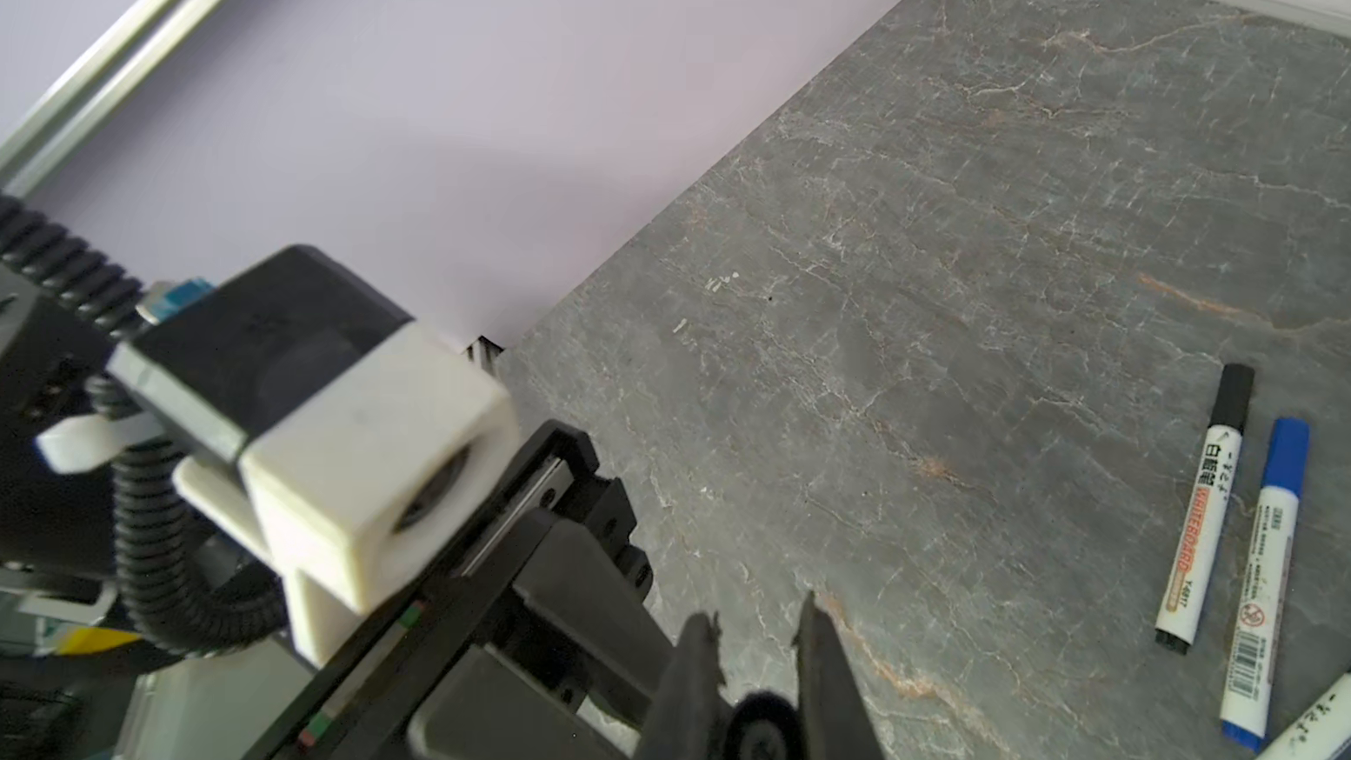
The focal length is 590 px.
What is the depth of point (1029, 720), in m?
0.283
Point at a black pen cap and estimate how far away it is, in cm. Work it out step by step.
Location: (1231, 408)
Edges: (1227, 425), (1241, 363)
Apparent size = √((1241 − 1227)² + (425 − 363)²) = 64 px
Physical size ≈ 3.2 cm
Depth = focal length × physical size / apparent size = 590 × 3.2 / 64 = 29.5 cm
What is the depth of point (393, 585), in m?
0.094
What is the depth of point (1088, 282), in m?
0.376
